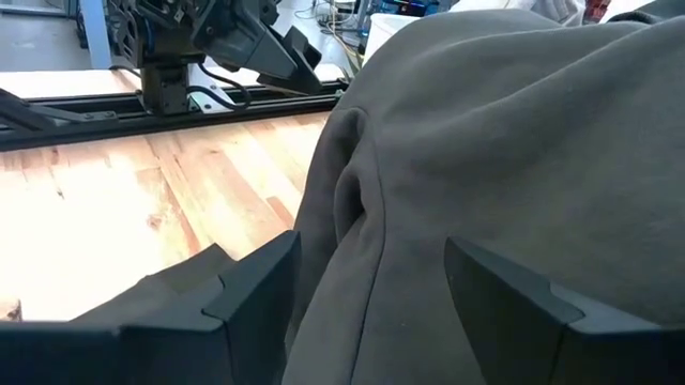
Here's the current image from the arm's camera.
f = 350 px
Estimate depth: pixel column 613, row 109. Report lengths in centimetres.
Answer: 12.6 centimeters.
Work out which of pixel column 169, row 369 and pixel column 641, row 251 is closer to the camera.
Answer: Pixel column 169, row 369.
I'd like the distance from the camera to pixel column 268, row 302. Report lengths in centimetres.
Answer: 7.3 centimeters.
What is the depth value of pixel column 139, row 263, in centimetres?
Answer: 30.5 centimeters.
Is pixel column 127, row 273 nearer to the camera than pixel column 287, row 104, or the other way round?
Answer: Pixel column 127, row 273.
